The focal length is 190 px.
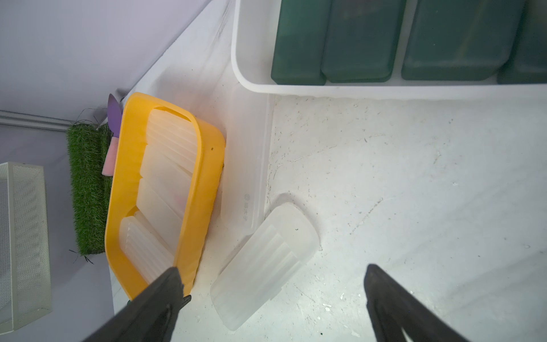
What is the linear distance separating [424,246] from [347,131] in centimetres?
13.6

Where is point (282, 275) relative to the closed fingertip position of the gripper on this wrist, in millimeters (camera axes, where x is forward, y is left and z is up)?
(182, -18, -95)

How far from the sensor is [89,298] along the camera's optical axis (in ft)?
1.863

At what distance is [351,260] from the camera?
0.229 meters

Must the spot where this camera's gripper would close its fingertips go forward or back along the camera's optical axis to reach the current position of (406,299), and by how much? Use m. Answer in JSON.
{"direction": "back", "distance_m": 0.025}

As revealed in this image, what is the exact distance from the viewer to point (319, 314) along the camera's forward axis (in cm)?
25.0

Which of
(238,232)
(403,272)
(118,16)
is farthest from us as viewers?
(118,16)

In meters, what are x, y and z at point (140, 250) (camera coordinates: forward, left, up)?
(0.411, 0.279, -0.166)

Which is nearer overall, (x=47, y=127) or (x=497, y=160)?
(x=497, y=160)

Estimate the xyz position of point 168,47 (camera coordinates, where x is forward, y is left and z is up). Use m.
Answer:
(0.443, 0.235, 0.259)

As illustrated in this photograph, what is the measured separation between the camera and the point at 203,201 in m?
0.308

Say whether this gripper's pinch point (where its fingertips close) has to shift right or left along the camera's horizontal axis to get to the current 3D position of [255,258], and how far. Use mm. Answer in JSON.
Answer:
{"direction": "left", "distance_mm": 23}

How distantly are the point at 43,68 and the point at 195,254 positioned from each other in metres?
0.533

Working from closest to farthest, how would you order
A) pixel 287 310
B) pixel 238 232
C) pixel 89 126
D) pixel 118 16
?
pixel 287 310 → pixel 238 232 → pixel 118 16 → pixel 89 126

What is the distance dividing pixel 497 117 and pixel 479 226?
91 millimetres

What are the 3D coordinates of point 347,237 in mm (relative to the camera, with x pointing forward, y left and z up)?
(232, -94, -79)

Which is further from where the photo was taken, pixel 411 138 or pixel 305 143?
pixel 305 143

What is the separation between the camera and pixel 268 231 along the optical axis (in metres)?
0.285

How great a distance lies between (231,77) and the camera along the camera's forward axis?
1.081 feet

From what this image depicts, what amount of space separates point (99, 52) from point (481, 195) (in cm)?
68.6

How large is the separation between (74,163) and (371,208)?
2.404 feet

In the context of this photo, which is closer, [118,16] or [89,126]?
[118,16]

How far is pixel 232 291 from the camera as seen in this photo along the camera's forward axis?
0.327m

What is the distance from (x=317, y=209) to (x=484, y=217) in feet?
0.502

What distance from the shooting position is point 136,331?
0.066m

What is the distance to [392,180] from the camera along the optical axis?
20.7cm

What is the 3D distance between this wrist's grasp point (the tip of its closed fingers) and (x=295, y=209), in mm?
174
